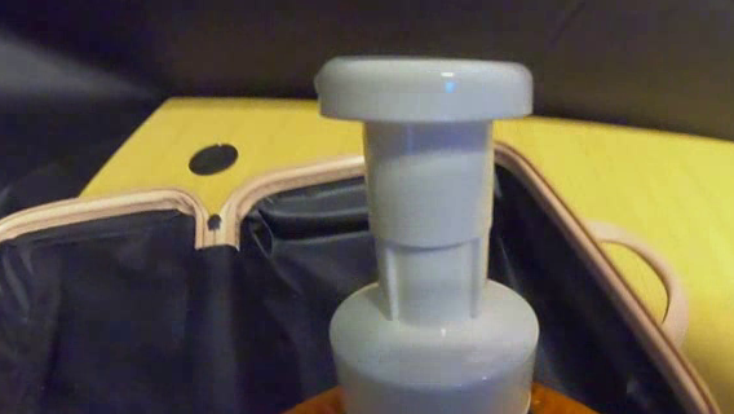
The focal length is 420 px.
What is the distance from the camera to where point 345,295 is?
11.29 inches

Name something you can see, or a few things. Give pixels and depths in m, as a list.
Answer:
- open pink-rimmed black suitcase [131, 329]: 0.231 m
- grey plastic pump bottle [433, 329]: 0.082 m

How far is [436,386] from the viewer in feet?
0.242

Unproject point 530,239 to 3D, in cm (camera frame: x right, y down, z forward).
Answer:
(11.4, 2.7, 27.8)

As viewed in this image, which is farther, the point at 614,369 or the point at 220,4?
the point at 220,4

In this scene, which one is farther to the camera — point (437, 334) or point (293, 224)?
point (293, 224)

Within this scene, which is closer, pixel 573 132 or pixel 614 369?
pixel 614 369

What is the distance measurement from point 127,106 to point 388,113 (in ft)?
1.873

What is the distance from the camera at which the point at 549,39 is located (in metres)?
0.338

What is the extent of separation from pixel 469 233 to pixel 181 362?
21.5cm

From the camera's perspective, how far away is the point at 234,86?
0.454 metres

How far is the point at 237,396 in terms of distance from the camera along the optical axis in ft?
0.626

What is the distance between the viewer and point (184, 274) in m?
0.261

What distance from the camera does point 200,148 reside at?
0.464 m

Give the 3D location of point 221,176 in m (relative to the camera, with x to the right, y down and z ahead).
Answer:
(-0.156, -0.035, 0.427)

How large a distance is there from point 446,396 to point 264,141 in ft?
1.408

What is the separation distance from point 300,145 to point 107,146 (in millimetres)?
328

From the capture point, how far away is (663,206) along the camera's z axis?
1.173 feet
